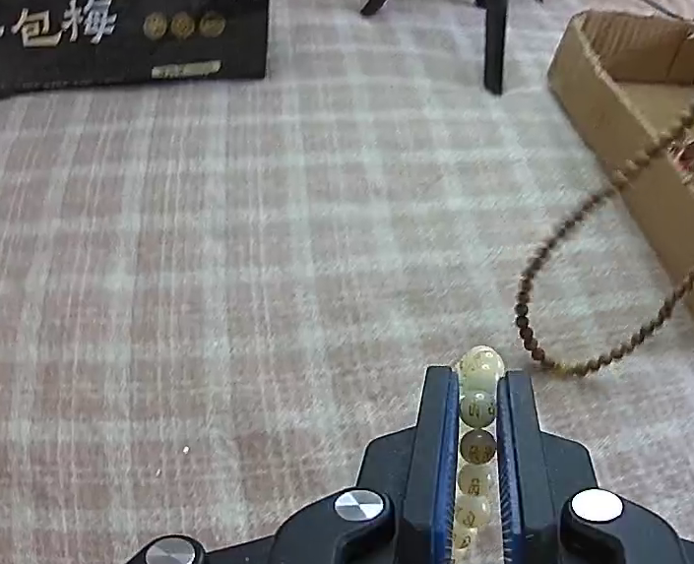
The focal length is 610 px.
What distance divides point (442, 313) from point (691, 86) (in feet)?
1.140

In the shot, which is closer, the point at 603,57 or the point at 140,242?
the point at 140,242

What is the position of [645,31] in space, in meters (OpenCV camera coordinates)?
(0.230, -0.199, 0.408)

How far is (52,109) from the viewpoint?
0.368m

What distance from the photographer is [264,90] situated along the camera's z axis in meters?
0.396

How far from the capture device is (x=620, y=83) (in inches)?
17.28

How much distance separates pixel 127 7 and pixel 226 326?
0.730 feet

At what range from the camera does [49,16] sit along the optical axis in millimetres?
341

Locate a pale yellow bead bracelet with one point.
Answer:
(475, 450)

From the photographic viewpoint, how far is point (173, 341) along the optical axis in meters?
0.280

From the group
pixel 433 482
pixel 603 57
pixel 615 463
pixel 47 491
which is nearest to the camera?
pixel 433 482

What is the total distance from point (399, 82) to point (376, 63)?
2.6 centimetres

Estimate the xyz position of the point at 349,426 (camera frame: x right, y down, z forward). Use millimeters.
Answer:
(0, 64, 264)

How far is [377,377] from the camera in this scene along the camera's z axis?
27.8 cm

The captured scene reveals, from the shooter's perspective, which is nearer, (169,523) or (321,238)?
(169,523)

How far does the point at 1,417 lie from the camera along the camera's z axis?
0.808 feet

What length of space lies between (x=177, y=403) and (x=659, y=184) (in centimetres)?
28.2

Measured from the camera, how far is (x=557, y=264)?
32.4cm

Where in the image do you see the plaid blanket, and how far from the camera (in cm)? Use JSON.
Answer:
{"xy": [76, 301], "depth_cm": 28.6}
